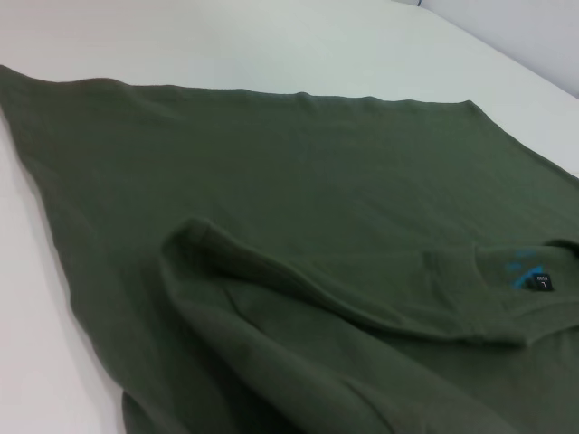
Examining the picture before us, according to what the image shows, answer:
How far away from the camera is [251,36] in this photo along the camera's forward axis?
0.65 metres

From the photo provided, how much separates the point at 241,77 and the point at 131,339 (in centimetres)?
35.1

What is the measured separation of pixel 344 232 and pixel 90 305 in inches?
6.80

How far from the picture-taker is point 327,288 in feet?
1.02

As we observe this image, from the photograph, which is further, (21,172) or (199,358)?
(21,172)

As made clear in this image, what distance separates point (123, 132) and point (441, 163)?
0.28 meters

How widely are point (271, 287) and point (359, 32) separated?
2.026 ft

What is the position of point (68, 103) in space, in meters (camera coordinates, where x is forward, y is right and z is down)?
(0.391, -0.151, -0.083)

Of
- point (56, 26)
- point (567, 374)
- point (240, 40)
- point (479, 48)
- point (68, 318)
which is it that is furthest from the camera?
point (479, 48)

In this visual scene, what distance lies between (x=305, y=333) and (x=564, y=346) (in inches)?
6.58

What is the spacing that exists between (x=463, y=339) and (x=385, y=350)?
5.4 cm

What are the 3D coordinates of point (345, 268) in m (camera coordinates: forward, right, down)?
(0.330, 0.037, 0.029)

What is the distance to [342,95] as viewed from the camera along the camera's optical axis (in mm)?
576

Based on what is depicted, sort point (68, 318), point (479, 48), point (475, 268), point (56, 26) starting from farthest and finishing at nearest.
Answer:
1. point (479, 48)
2. point (56, 26)
3. point (475, 268)
4. point (68, 318)

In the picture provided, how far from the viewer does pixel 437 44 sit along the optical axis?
89.1cm

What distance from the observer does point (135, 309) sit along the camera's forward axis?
0.25 m

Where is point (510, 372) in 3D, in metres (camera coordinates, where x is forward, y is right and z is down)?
(0.301, 0.123, 0.082)

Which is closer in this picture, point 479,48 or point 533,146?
point 533,146

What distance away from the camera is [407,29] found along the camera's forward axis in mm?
919

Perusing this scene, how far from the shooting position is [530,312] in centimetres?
35.0

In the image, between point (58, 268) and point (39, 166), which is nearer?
point (58, 268)

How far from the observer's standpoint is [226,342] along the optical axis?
0.837ft

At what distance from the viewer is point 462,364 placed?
0.29 m
